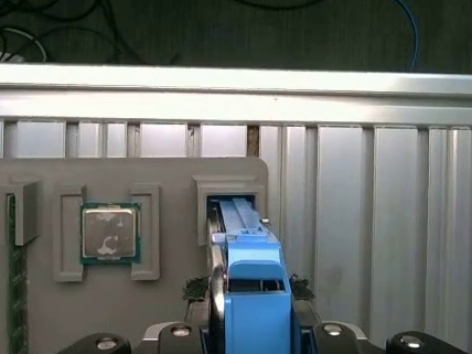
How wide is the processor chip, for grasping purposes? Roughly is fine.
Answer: 35 millimetres
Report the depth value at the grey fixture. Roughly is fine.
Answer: 274 millimetres
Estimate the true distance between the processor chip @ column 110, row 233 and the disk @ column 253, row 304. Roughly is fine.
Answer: 156 millimetres
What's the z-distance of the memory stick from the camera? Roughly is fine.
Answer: 256 millimetres
